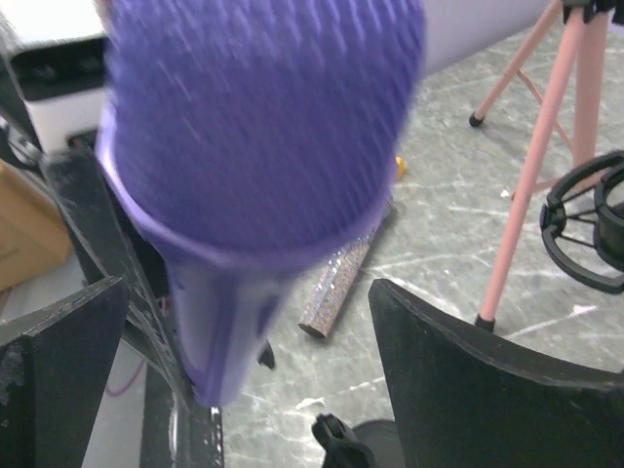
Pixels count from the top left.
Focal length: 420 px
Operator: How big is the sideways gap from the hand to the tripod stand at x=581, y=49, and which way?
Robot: right 26 cm
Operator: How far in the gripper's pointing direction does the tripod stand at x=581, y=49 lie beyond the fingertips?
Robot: ~25 cm
